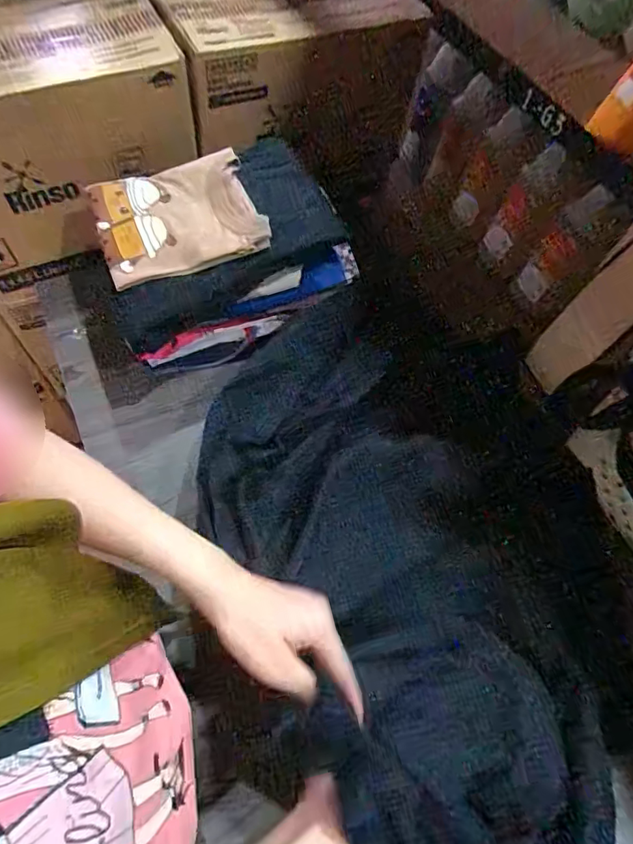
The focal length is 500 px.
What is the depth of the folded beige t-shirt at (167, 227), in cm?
66.8
